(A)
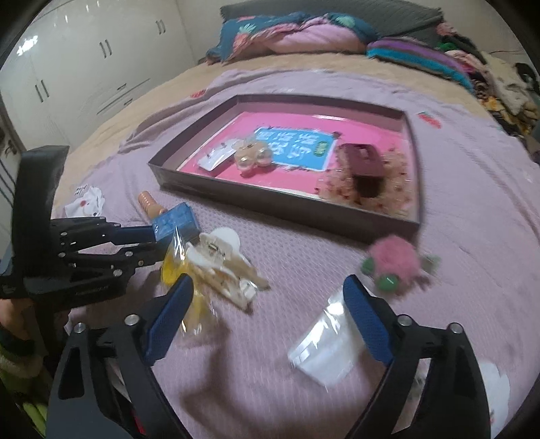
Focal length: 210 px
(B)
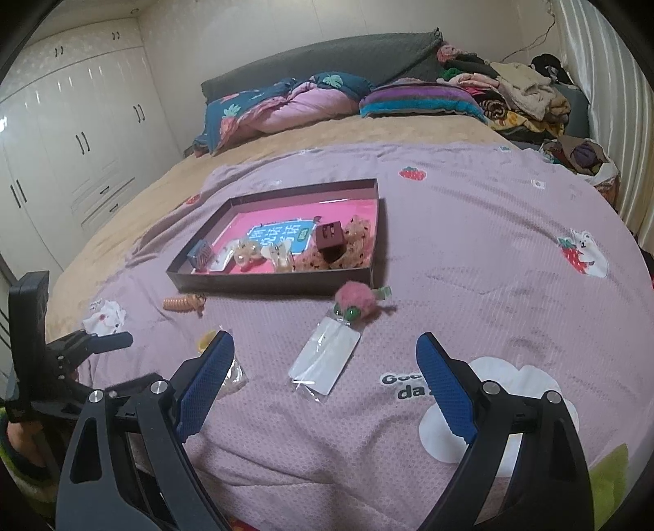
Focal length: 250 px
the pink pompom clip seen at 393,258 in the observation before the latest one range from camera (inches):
4.7
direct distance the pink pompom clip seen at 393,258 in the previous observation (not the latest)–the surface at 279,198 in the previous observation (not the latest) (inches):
3.8
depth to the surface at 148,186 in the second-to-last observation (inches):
10.4
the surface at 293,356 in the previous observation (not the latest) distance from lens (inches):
4.2
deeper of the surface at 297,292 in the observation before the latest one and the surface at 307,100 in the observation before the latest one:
surface at 307,100 in the observation before the latest one
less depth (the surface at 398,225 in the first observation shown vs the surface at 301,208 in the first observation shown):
surface at 398,225 in the first observation shown
